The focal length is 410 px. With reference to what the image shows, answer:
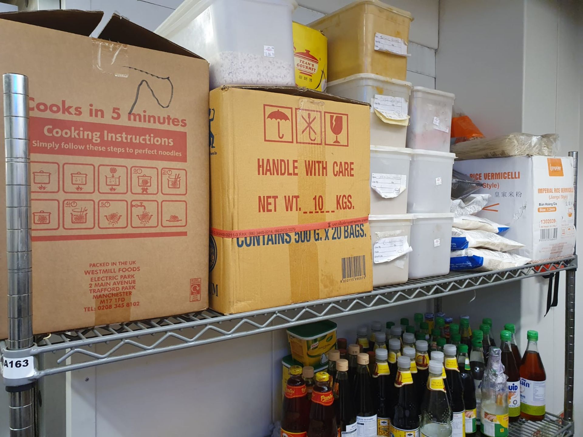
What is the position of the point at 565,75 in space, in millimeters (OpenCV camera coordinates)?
(1222, -637, 1833)

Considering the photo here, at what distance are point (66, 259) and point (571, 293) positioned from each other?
1.76m

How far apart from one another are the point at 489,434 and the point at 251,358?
0.81 meters

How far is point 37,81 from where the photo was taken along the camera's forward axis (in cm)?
65

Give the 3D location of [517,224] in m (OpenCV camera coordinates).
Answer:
(0.79, 0.02, 1.44)

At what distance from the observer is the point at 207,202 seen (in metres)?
0.81

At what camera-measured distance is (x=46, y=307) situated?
66cm

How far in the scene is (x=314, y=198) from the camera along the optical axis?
0.89 meters

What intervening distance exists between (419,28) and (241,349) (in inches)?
59.5

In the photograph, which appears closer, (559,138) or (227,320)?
(227,320)

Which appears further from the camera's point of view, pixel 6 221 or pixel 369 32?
pixel 369 32

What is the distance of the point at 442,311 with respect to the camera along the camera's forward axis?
1888 mm

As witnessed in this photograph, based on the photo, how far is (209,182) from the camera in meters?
0.82

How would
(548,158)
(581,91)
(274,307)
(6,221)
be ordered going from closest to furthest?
(6,221), (274,307), (548,158), (581,91)

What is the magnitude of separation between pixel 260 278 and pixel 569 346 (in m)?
1.46

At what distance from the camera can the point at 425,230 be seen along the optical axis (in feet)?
3.89

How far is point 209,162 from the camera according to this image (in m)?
0.82

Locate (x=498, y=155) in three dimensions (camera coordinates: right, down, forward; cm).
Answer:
(75, -23, 148)

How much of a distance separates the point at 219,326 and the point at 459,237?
2.54 feet

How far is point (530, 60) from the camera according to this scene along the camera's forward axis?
5.38ft

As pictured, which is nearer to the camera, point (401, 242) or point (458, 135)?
point (401, 242)

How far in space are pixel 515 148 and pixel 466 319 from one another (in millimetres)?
670

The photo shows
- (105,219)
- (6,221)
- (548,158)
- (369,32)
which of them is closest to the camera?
(6,221)
